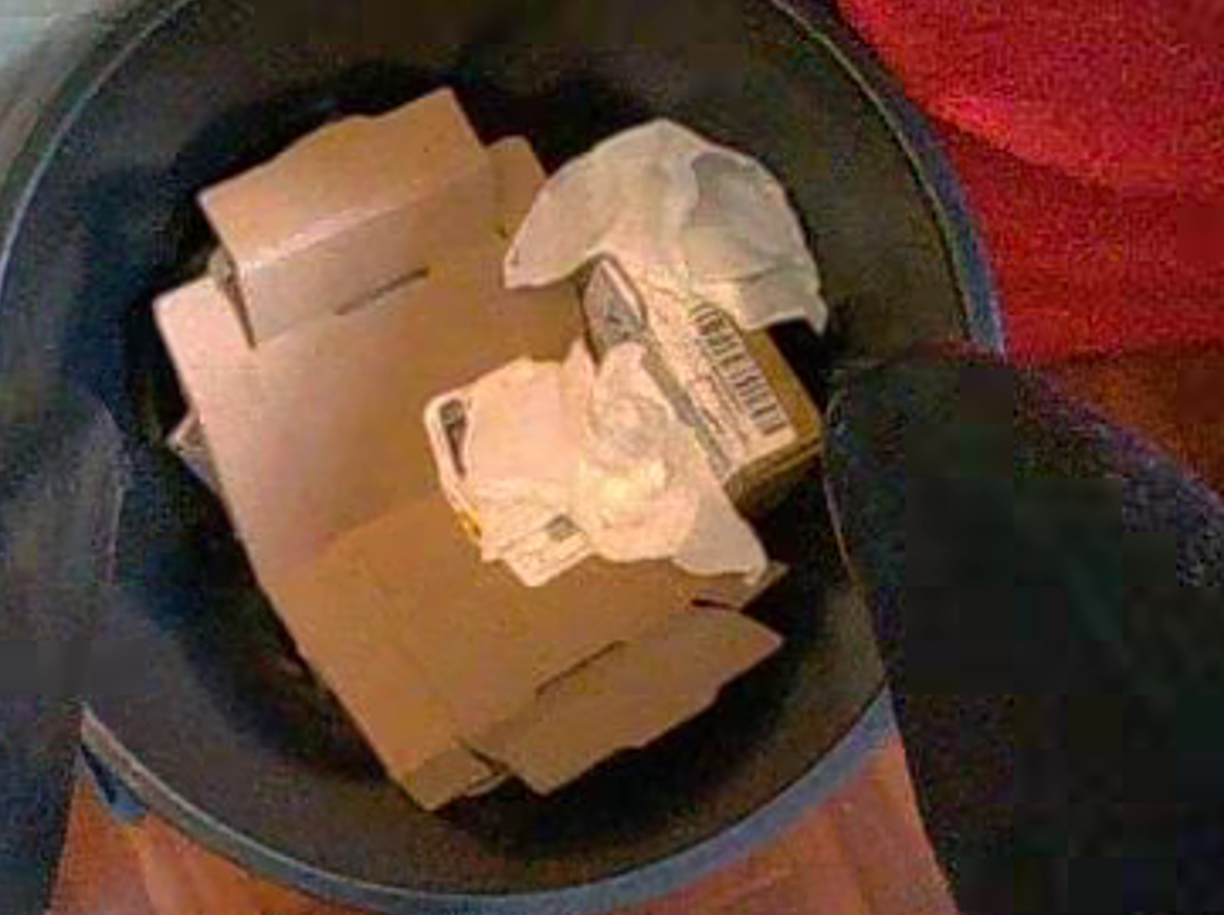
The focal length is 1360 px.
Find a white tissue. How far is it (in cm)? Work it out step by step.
Pixel: (700, 225)
Edges: (666, 289), (694, 132)
Span in pixels = sqrt((694 - 666)**2 + (289 - 132)**2) = 159 px
Real span ~ 5.7 cm
Depth = focal length * real span / span in pixels = 1360 * 5.7 / 159 = 48.8 cm
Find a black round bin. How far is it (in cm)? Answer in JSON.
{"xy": [574, 22], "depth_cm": 45.2}
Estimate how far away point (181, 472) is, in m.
0.533
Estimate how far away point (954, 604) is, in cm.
8.3
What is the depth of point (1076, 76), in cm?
36.0
